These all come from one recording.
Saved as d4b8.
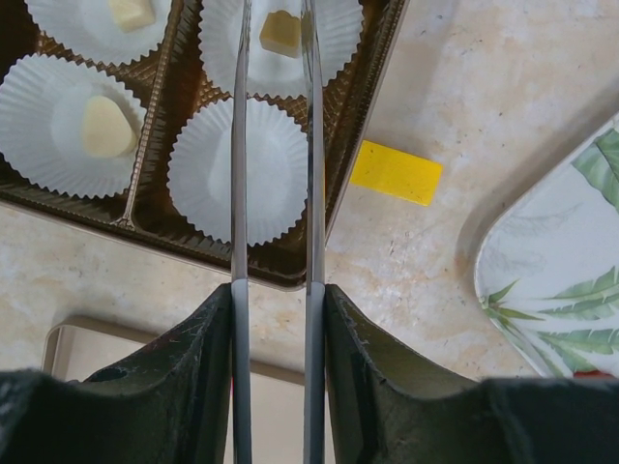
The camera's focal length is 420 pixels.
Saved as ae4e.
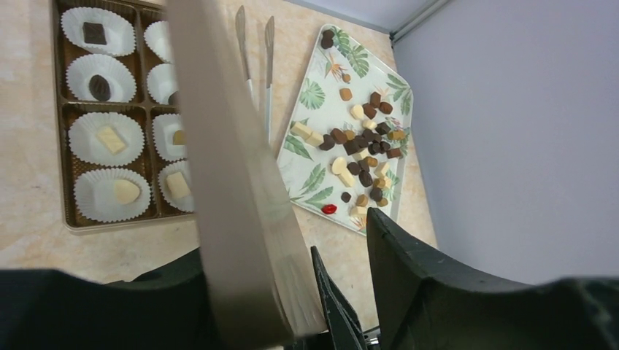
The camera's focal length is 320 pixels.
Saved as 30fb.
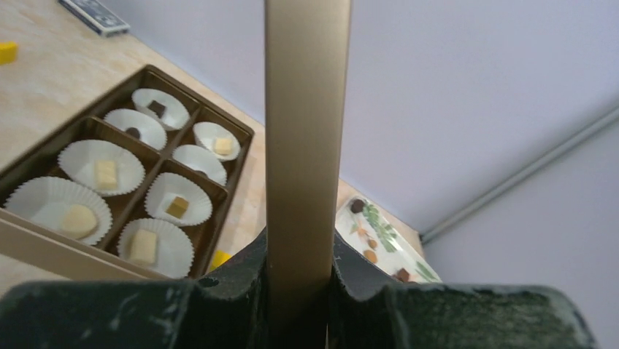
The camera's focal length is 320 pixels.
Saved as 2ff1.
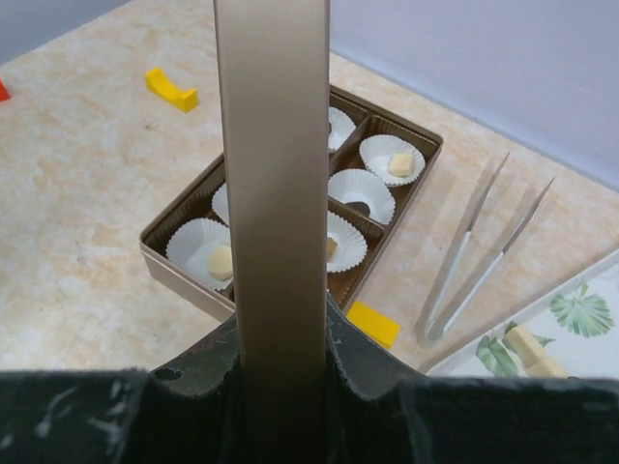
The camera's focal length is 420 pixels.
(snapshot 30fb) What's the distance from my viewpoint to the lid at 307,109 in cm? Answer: 7.1 cm
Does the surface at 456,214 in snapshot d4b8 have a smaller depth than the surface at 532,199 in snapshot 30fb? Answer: yes
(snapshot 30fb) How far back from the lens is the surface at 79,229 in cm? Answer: 30.9 cm
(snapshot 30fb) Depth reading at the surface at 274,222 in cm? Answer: 8.1 cm
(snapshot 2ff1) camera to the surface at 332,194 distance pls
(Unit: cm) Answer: 48.9 cm
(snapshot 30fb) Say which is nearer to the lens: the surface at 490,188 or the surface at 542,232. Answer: the surface at 542,232
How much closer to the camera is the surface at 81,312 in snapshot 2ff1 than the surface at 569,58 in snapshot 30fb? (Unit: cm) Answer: 20.7 cm
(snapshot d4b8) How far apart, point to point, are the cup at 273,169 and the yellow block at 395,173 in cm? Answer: 6.8 cm
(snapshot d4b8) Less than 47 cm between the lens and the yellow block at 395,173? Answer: yes
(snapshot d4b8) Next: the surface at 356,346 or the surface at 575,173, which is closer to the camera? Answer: the surface at 356,346
